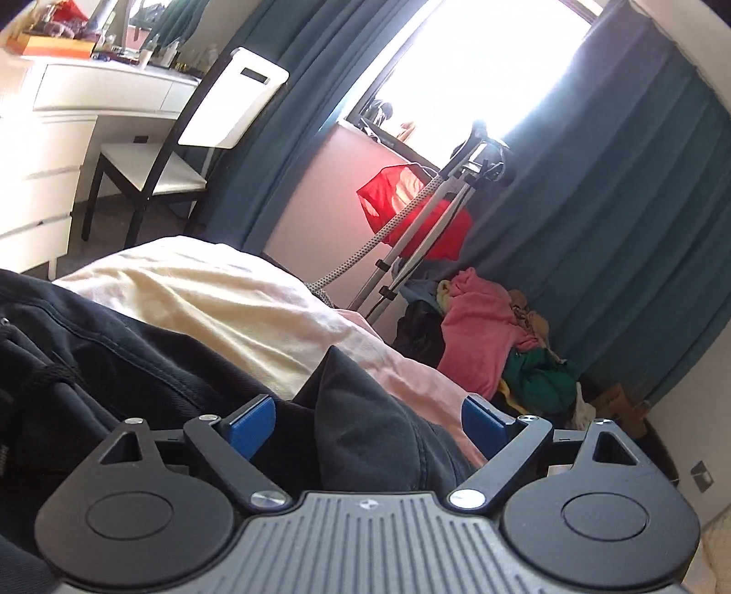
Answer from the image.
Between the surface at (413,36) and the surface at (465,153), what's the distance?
Best guess: 3.3 ft.
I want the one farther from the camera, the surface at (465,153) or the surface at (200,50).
That's the surface at (200,50).
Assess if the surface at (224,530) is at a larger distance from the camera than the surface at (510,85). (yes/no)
No.
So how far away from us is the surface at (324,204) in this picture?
Close to 5.3 ft.
